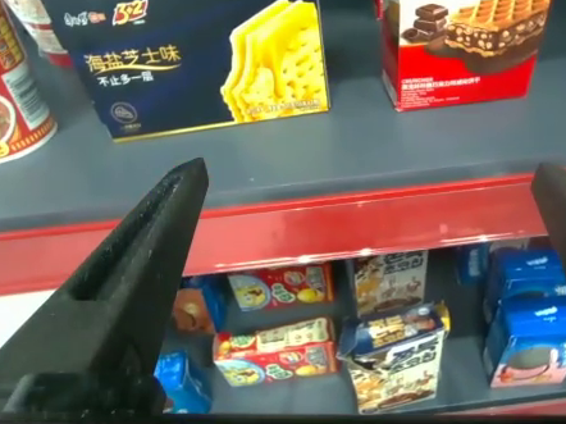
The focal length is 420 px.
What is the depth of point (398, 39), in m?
0.270
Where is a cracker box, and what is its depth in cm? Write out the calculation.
Position in the image: (190, 37)
Edge pixels: (72, 61), (319, 28)
Size in the image = √((319 − 72)² + (61 − 28)²) = 249 px
True size ≈ 15.9 cm
Depth = focal length × true size / size in the image = 420 × 15.9 / 249 = 26.8 cm
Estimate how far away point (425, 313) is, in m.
0.485
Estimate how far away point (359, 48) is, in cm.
39.1
